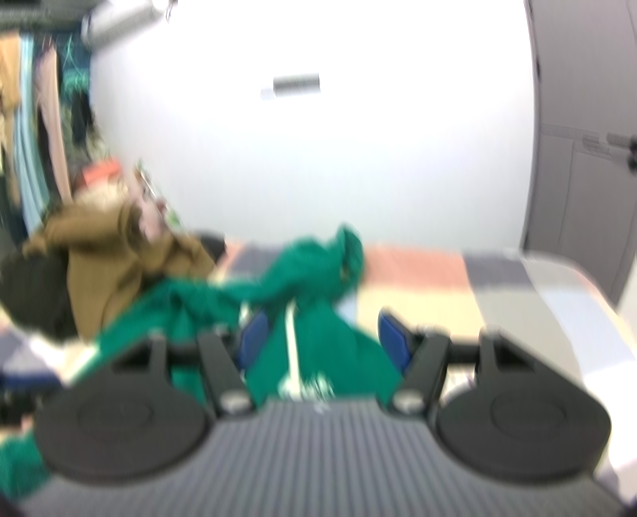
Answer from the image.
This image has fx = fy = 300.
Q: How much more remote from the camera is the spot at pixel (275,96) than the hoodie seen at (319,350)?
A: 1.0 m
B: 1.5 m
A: A: 1.0 m
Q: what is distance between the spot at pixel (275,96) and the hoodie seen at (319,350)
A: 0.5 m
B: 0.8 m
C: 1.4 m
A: C: 1.4 m
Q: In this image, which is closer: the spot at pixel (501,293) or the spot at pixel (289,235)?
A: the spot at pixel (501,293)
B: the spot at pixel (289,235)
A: A: the spot at pixel (501,293)
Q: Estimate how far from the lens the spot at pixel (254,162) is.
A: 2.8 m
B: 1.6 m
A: B: 1.6 m
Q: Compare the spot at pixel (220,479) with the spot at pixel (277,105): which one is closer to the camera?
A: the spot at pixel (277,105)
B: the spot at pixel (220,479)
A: B: the spot at pixel (220,479)
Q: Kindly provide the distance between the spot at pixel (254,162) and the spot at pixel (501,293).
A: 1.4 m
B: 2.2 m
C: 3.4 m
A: A: 1.4 m
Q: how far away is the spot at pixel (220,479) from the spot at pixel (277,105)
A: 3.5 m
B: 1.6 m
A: B: 1.6 m
